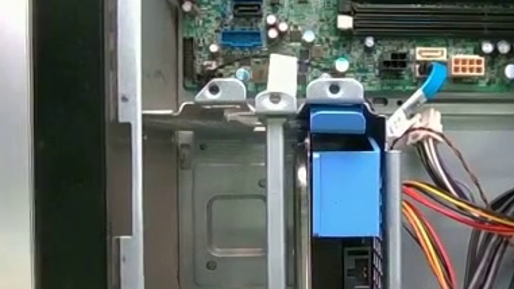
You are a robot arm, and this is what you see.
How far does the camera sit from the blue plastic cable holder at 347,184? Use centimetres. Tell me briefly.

The blue plastic cable holder at 347,184 sits about 16.7 cm away.

